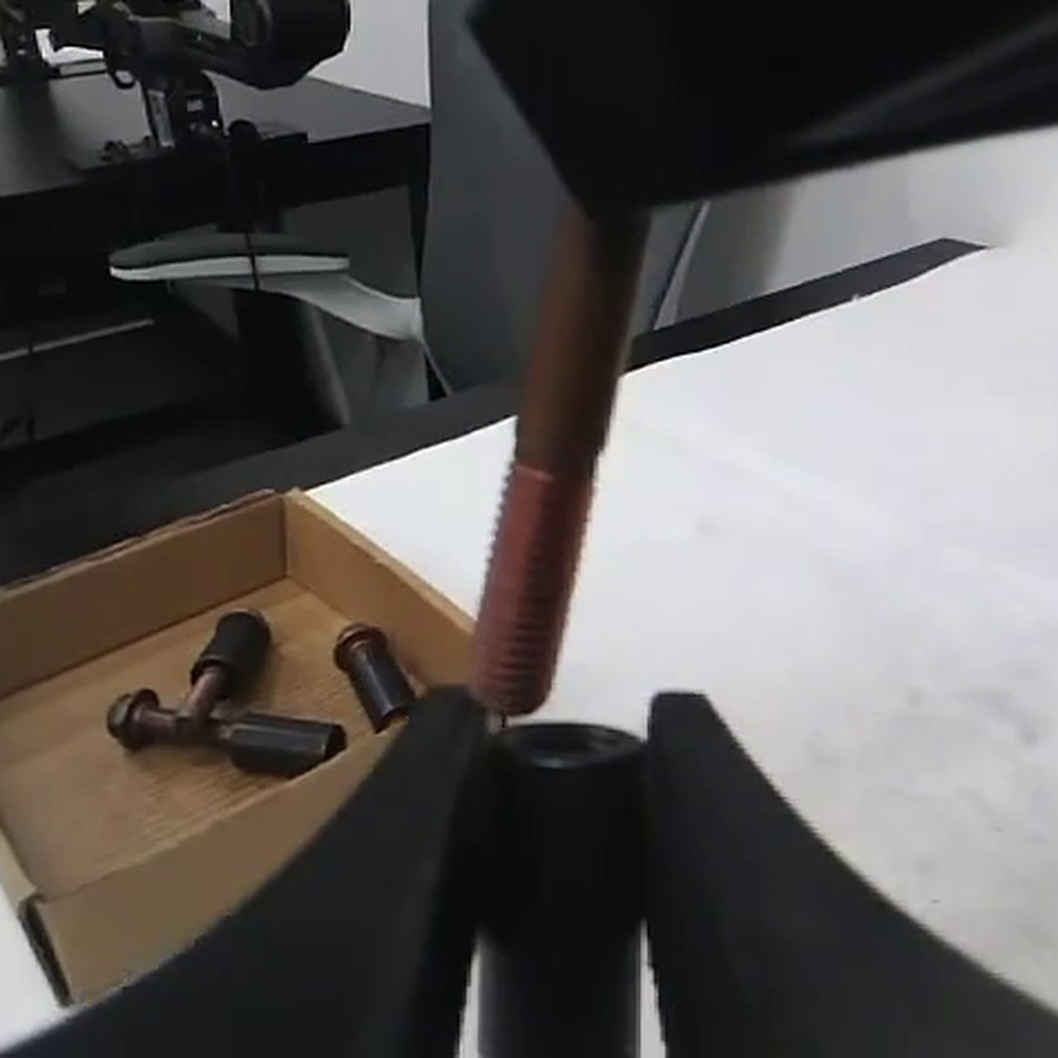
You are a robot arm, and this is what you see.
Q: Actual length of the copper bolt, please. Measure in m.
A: The real-world length of the copper bolt comes to approximately 0.049 meters.
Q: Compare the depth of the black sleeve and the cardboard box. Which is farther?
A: Of the pair the black sleeve and the cardboard box, the one farther out is the cardboard box.
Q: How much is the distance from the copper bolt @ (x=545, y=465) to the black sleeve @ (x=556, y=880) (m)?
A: The distance from the copper bolt to the black sleeve is 0.042 meters.
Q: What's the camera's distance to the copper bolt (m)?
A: From the look of it, the copper bolt is 0.104 meters from the camera.
